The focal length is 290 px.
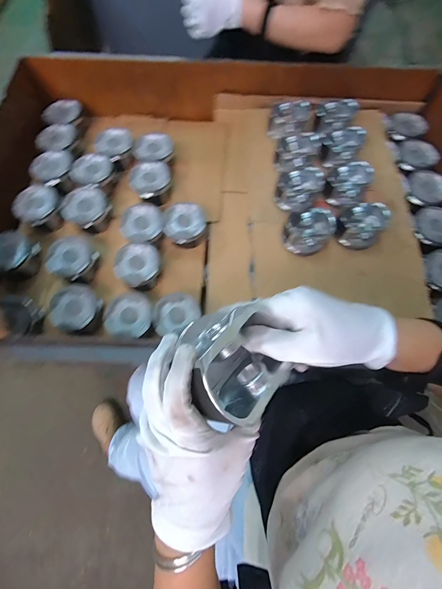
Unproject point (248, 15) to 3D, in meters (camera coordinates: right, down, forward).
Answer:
(0.060, -0.609, 0.623)

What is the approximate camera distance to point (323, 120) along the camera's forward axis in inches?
26.35

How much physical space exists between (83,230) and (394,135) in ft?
2.714

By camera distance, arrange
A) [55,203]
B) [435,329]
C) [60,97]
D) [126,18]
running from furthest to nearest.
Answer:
[126,18]
[60,97]
[55,203]
[435,329]

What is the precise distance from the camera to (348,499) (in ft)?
0.781

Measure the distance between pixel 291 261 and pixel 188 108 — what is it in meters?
0.529

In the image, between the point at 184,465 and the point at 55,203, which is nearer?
the point at 184,465

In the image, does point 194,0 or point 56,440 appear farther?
point 56,440

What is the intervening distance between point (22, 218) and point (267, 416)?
0.657 meters

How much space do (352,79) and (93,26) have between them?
0.976 m

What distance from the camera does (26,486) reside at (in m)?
0.962

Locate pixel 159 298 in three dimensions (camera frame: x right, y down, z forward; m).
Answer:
(-0.140, 0.008, 0.644)

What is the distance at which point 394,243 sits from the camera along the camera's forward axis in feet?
2.006

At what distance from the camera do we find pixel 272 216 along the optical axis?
25.03 inches

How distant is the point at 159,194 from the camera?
68.4 cm

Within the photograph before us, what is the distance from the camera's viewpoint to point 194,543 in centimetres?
21.4

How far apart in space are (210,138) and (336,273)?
518mm

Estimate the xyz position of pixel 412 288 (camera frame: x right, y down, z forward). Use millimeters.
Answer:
(395, -12, 590)

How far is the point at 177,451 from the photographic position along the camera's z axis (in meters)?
0.210

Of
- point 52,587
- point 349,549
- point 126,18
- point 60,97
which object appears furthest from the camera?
point 126,18

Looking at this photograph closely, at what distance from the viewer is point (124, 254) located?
595 millimetres

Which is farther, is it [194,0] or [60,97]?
[60,97]

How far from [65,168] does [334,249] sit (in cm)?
65.3
